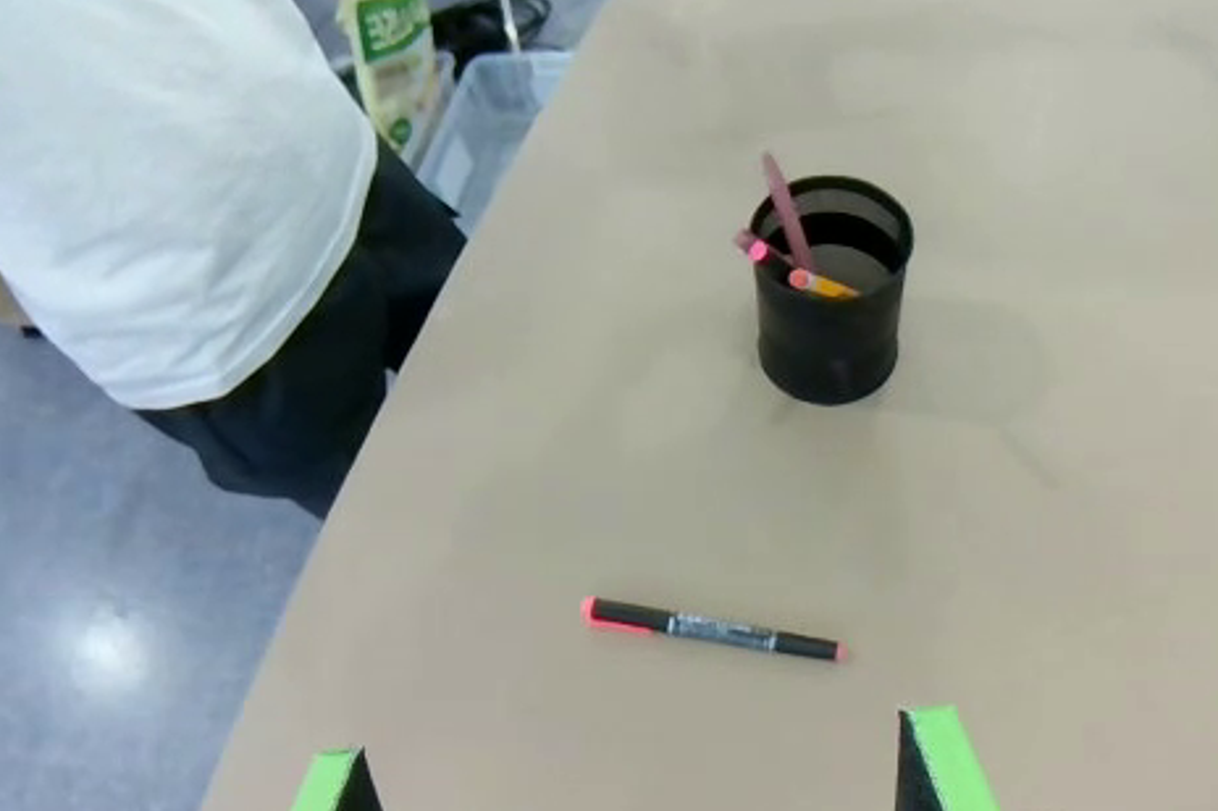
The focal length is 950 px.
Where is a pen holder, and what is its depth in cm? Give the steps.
Position in the image: (828, 350)
Edge pixels: (813, 402), (844, 179)
Size in pixels = √((844 − 813)² + (402 − 179)²) = 225 px
Physical size ≈ 12.5 cm
Depth = focal length × physical size / size in pixels = 950 × 12.5 / 225 = 52.8 cm
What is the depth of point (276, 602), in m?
1.630
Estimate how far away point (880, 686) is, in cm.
45.7
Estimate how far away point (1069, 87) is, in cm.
60.9
